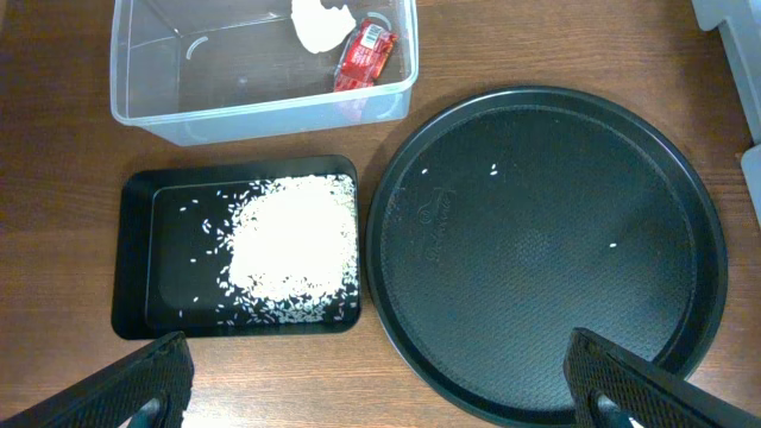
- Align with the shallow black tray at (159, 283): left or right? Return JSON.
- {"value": "left"}
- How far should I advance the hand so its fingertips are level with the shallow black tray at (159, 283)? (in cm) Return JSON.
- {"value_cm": 29.7}
